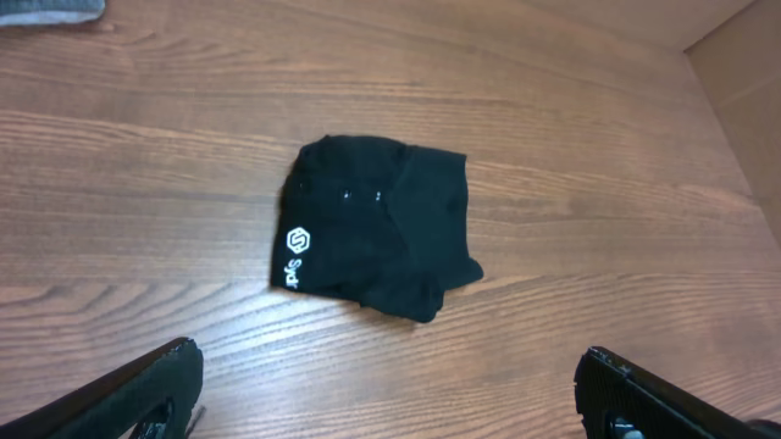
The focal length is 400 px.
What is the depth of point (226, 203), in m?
0.398
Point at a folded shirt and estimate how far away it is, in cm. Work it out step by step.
Location: (380, 226)
Endpoints: (278, 204), (466, 243)
Size in pixels = √((466 − 278)² + (243 − 204)²) = 192 px
Real size ≈ 20.7 cm
Distance from the camera = focal length × real size ÷ size in pixels = 400 × 20.7 ÷ 192 = 43.1 cm
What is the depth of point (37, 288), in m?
0.314
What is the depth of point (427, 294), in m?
0.399
